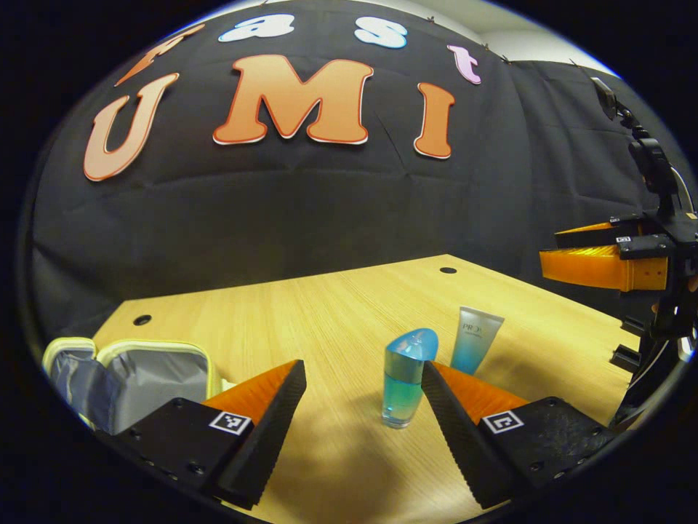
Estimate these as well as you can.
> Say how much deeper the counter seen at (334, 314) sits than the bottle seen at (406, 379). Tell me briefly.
The counter seen at (334, 314) sits 32.7 cm further back.
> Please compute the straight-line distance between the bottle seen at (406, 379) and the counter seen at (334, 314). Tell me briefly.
Approximately 33.7 cm.
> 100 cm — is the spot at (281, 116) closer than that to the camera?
Yep.
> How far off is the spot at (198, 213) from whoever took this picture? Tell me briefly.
About 48.4 cm.
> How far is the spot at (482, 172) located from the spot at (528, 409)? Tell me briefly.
Just about 104.9 cm.
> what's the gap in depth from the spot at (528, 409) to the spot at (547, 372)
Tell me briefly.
By about 19.0 cm.
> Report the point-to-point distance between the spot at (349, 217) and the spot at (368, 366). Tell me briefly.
approx 46.6 cm
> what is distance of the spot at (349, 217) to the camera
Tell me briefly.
It's roughly 66.0 cm from the lens.
